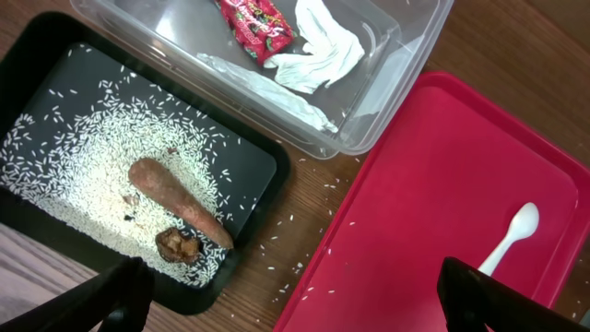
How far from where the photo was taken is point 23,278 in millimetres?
290

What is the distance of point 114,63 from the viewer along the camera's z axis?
0.30 m

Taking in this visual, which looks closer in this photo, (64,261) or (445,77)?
(64,261)

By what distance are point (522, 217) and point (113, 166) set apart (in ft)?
1.56

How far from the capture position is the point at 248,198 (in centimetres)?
32.4

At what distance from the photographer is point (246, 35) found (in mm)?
309

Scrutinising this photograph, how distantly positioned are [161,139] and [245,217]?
119 millimetres

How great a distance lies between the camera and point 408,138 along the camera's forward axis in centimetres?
35.5

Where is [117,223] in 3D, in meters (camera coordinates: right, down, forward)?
(-0.180, 0.057, 0.300)

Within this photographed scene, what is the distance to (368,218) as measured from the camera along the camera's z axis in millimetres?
345

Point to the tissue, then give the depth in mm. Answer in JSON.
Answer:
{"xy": [317, 46], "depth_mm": 324}

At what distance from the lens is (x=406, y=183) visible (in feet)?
1.16

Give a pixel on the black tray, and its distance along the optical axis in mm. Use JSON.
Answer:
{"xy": [253, 171], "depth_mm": 326}

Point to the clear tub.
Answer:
(417, 34)

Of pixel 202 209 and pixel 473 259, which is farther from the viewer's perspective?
pixel 473 259

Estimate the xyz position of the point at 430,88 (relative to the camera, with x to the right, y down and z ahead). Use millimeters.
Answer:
(163, -94, 360)

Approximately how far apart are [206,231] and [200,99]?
0.14m

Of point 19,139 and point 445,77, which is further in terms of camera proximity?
point 445,77

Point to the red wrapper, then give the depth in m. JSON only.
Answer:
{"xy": [256, 21], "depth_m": 0.310}

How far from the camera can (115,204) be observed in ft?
0.98

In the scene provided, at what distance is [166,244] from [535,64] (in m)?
0.50
